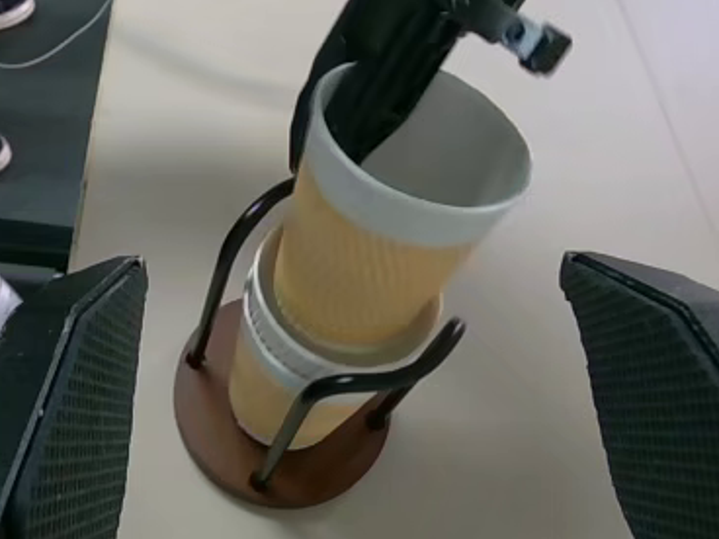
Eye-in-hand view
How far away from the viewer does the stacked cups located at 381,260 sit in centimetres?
22.8 cm
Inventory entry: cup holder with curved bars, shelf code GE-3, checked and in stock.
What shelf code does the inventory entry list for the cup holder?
Shelf code GE-3
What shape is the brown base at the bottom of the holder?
The brown base is a flat, round disc.
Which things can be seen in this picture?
In view are two white and tan cups, a holder with dark bars and a brown base, a black gripper, dark textured pads, a pale tabletop, a thin cable and parts of shoes.
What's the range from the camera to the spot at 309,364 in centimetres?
26.9 cm
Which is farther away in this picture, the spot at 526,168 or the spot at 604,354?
The spot at 526,168
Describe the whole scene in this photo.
A black gripper reaches down to a holder with a brown base and dark curved bars, standing on a pale surface. One white and tan cup is tilted inside or above another similar cup in the holder. Two dark textured pads show at the left and right edges, and parts of shoes are visible at the upper left.
